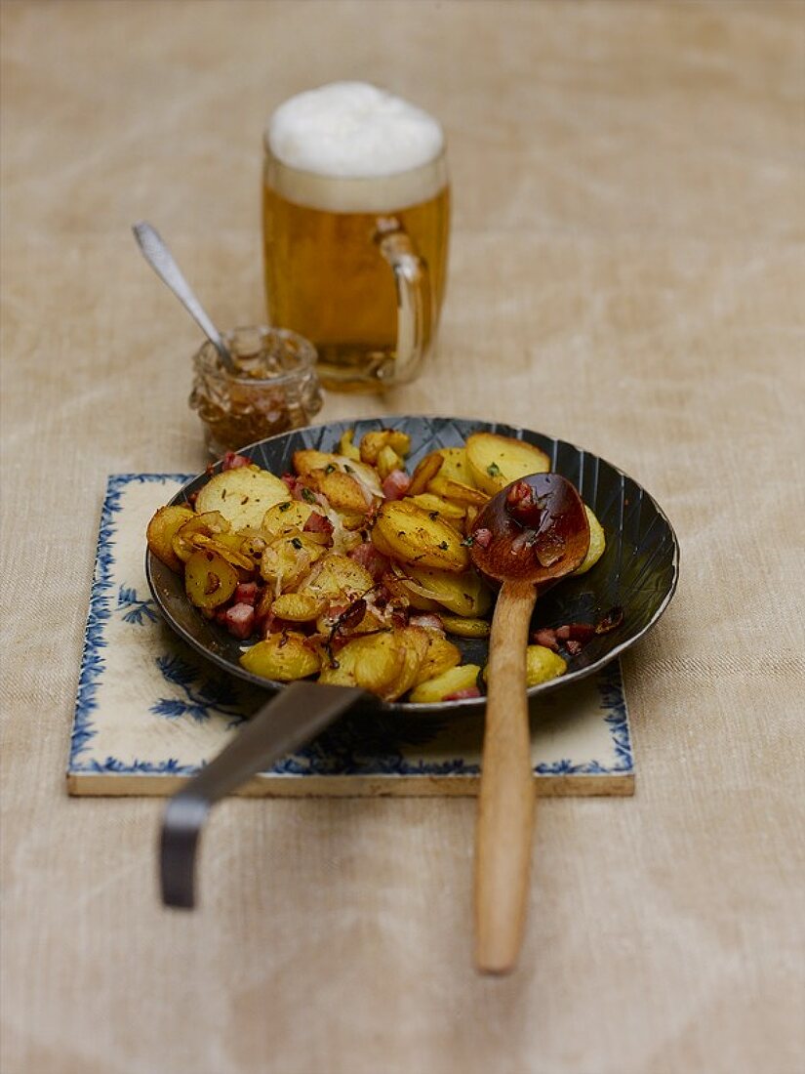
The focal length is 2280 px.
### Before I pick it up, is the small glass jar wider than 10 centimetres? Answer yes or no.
No.

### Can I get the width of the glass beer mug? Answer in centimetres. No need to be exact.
About 9 centimetres.

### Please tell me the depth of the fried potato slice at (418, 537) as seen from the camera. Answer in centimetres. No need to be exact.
About 86 centimetres.

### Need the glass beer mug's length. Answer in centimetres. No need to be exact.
About 15 centimetres.

